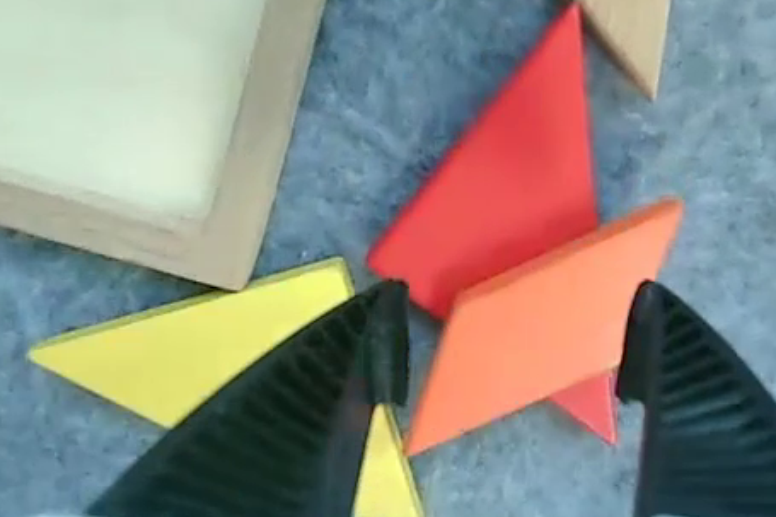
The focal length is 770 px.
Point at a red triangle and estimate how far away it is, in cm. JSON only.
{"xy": [514, 178], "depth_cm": 15.9}
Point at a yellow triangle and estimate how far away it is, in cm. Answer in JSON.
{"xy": [207, 347], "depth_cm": 16.3}
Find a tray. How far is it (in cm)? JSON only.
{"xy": [292, 24], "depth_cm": 15.3}
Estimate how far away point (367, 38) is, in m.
0.162
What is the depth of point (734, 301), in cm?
17.5
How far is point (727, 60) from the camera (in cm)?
16.5
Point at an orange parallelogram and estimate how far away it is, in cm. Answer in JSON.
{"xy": [548, 321], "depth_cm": 15.6}
